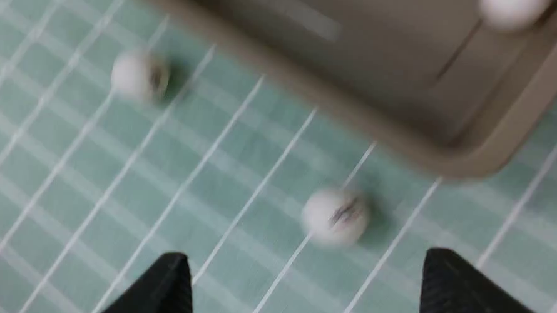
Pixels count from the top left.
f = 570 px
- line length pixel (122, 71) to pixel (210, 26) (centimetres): 13.8
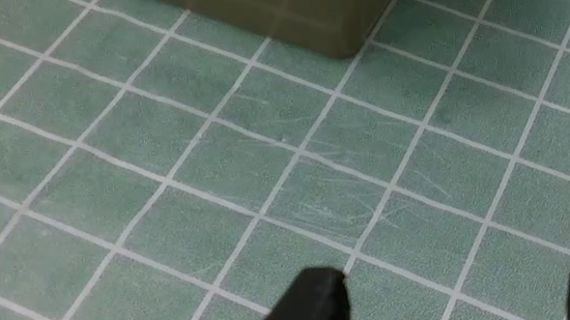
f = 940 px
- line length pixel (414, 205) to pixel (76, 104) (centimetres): 17.3
